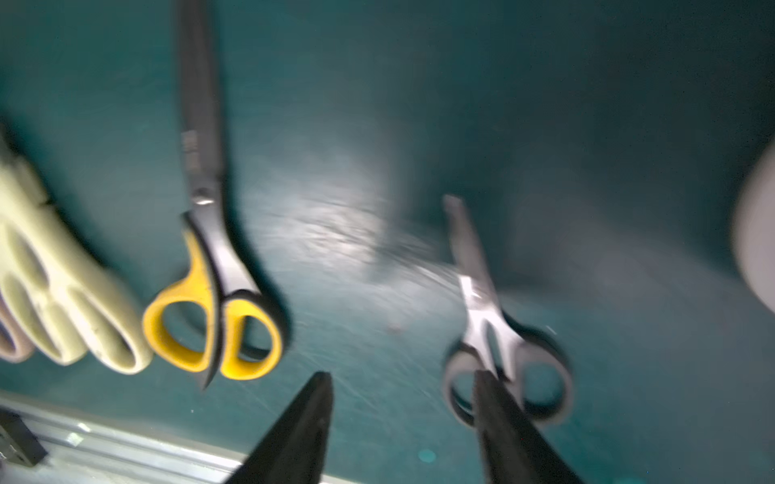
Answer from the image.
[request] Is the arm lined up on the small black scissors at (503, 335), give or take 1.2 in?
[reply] no
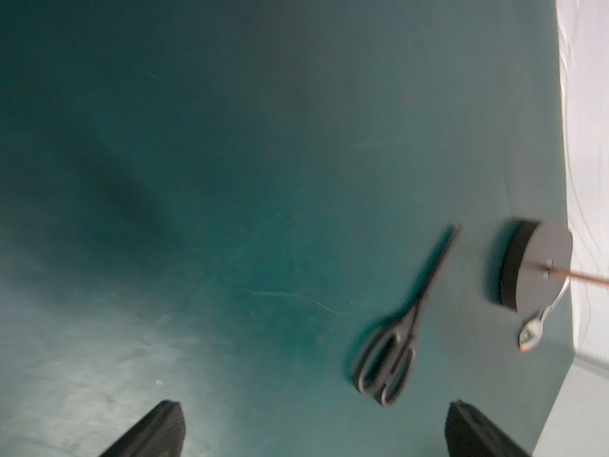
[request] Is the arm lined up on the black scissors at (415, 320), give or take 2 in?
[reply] no
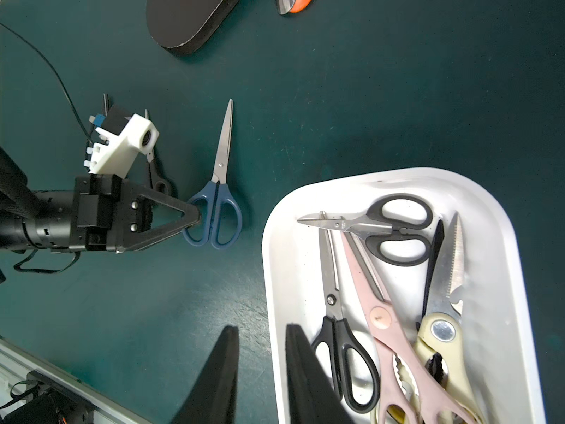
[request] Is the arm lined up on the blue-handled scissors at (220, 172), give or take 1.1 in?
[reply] no
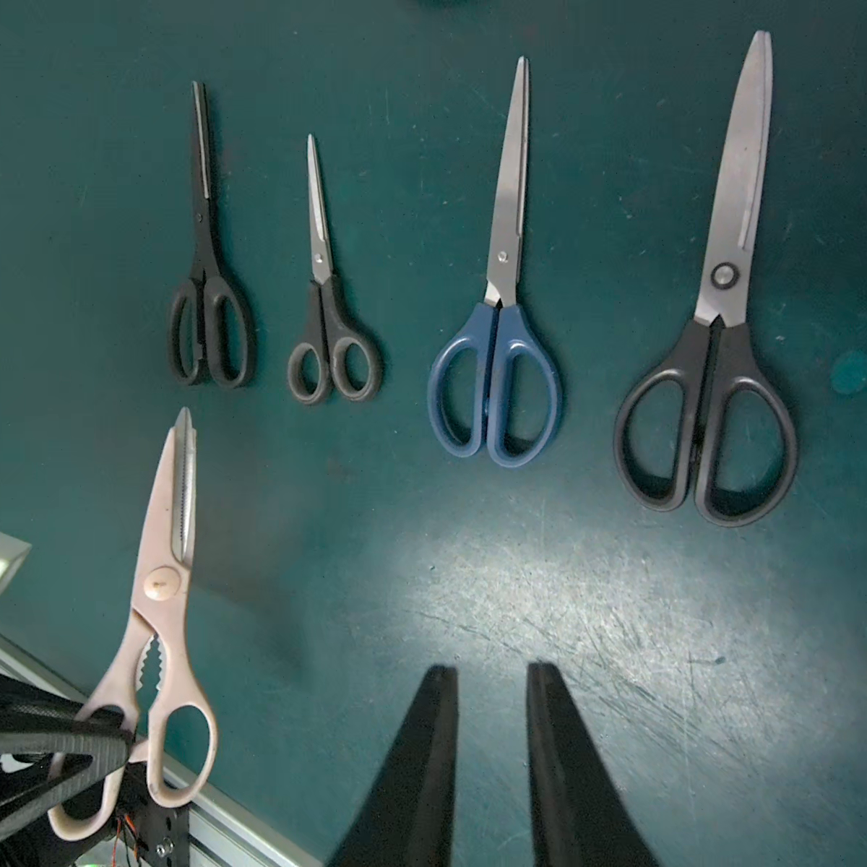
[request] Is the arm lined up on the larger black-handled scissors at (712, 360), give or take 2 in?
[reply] no
